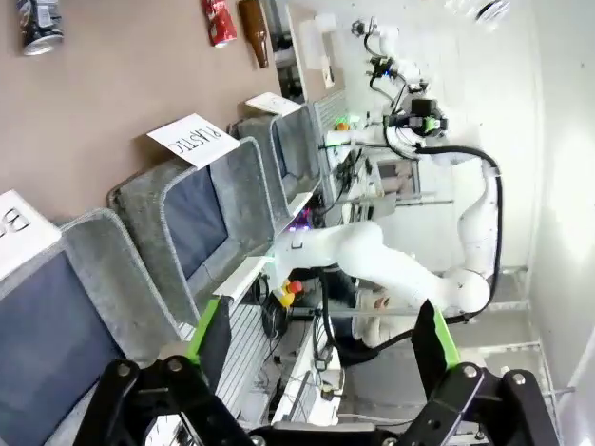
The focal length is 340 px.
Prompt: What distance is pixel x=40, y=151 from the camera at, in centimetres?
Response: Approx. 31.0 centimetres.

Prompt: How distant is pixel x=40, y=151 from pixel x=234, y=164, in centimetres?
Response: Approx. 37.0 centimetres.

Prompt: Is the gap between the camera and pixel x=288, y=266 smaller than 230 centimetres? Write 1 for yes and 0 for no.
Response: 1

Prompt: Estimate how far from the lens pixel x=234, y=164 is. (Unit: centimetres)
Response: Approx. 63.5 centimetres.

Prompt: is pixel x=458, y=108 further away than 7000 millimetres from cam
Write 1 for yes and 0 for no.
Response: 0

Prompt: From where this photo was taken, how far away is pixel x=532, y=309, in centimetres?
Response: Approx. 319.7 centimetres.

